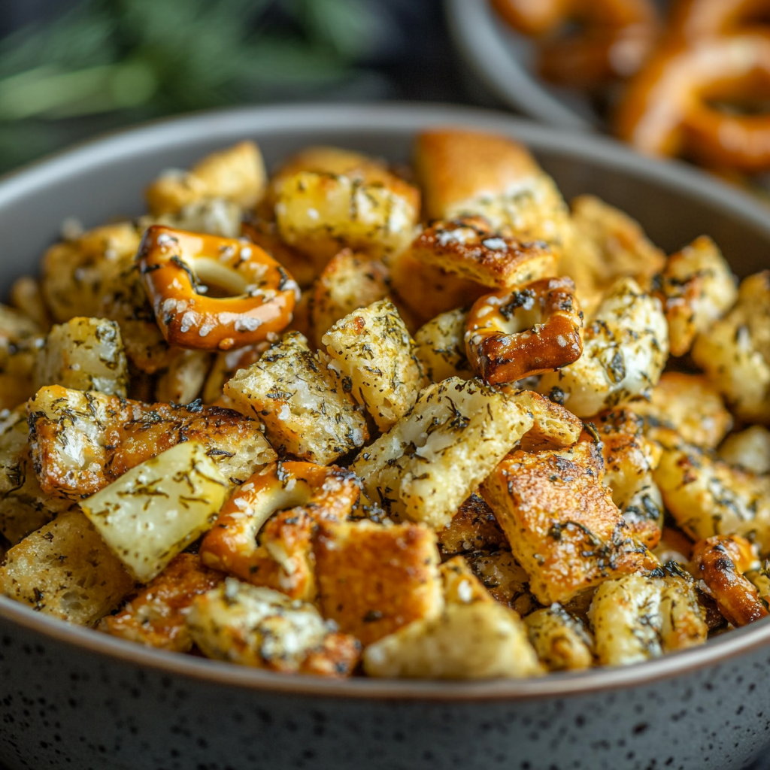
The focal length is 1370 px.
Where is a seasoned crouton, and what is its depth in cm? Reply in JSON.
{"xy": [129, 438], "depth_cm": 26.4}
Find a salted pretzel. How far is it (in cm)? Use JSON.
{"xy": [292, 528], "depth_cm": 23.9}
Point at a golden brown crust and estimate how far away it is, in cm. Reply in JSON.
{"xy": [563, 520], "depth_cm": 25.1}
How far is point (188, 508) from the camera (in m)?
0.246
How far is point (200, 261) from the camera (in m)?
0.283
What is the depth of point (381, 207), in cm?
29.4
